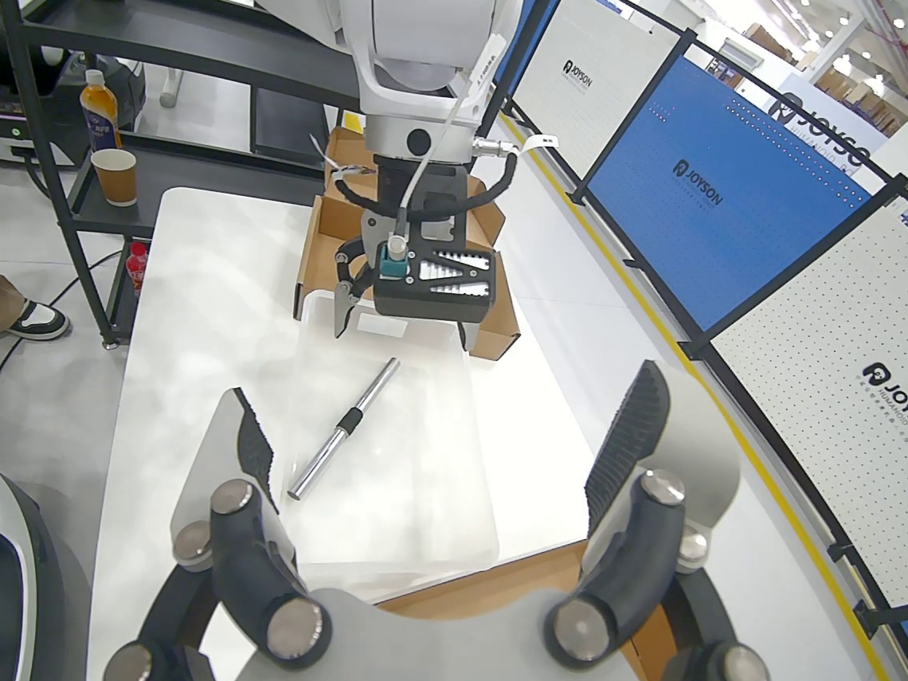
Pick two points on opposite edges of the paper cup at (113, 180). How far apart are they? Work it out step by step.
True span ~ 10.4 cm
Opposite edges: (113, 149), (114, 205)
Span in pixels = sqrt((114 - 113)**2 + (205 - 149)**2) = 56 px
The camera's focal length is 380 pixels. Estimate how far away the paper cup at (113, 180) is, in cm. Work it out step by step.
Depth = focal length * true span / span in pixels = 380 * 10.4 / 56 = 70.6 cm
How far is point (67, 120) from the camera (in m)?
1.086
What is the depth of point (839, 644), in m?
1.200
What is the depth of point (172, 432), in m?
0.364
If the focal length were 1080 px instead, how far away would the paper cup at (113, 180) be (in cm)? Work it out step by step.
Depth = focal length * true span / span in pixels = 1080 * 10.4 / 56 = 200.6 cm
